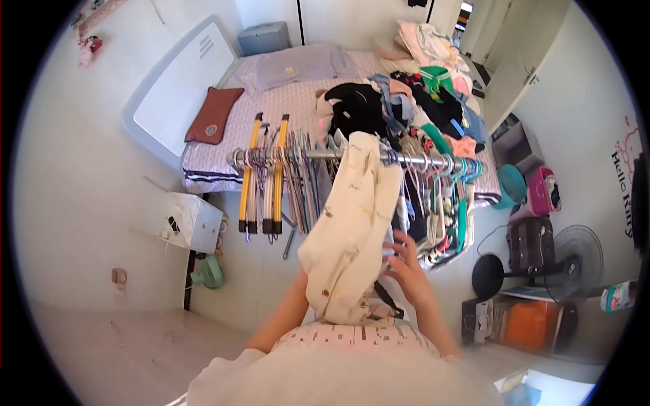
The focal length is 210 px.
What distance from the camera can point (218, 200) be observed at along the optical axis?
1463mm

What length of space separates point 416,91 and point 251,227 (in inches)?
42.85

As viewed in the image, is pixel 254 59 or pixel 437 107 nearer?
pixel 437 107

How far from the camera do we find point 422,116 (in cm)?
92.3

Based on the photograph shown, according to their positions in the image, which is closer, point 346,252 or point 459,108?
point 346,252

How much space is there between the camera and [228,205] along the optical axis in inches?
52.80

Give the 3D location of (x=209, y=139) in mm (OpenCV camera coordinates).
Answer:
(-712, -384, 1030)

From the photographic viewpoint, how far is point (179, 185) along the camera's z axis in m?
1.035

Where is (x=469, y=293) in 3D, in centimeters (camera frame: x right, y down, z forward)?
(94.5, 60.1, 108.8)

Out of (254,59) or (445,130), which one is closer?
(445,130)

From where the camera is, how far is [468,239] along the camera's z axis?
56.9cm

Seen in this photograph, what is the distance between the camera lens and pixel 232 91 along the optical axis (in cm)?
113.2

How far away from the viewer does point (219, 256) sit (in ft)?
4.372

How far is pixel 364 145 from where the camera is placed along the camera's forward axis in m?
0.492

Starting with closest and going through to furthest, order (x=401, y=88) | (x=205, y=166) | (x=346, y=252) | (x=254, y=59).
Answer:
(x=346, y=252) < (x=401, y=88) < (x=205, y=166) < (x=254, y=59)

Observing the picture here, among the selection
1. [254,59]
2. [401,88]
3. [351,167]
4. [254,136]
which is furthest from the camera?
[254,59]

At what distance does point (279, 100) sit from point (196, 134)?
561mm

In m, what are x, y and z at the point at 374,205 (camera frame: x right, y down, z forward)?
(0.079, 0.000, 0.373)

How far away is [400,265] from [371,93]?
2.850 ft

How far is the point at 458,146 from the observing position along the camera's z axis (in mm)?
960

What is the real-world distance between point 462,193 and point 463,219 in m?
0.080

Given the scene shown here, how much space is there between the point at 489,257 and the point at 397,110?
1314 millimetres

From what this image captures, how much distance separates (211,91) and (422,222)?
1482mm
